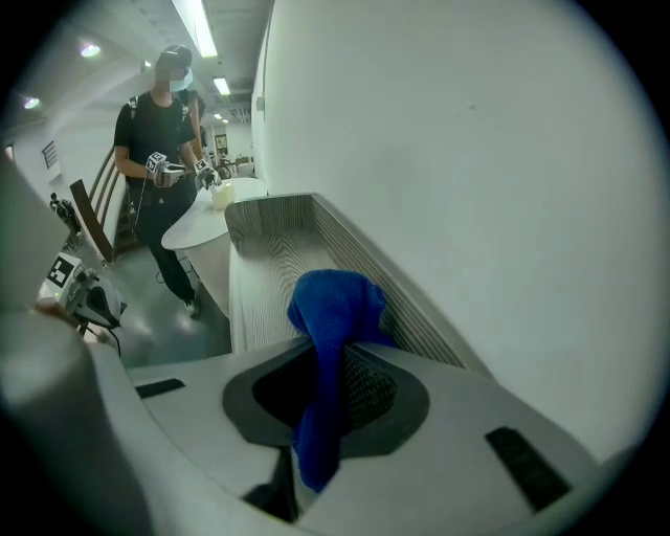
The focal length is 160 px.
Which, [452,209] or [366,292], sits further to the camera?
[366,292]

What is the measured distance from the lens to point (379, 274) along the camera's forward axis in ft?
0.38

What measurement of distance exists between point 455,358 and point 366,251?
94mm

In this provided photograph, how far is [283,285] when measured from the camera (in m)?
0.16

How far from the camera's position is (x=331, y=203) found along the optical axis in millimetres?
193

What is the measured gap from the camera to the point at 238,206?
18.4cm

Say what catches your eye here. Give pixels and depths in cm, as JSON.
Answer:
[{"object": "cloth", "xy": [331, 336], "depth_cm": 9.5}]

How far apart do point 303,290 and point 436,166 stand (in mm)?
113

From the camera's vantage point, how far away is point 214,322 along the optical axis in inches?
39.19

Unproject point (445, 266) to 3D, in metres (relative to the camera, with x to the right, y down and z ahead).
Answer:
(0.065, 0.002, 0.079)

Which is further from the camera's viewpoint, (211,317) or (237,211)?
(211,317)

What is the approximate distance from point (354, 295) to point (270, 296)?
0.09 m

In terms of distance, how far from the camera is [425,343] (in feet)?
0.27

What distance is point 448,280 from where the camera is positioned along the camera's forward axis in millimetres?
78

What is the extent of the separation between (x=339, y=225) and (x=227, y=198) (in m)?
1.01

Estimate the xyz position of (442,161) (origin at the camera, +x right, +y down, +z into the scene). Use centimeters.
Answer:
(5.8, -5.3, 6.5)

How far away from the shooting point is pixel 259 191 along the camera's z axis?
1.01m

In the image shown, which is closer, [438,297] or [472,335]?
[472,335]
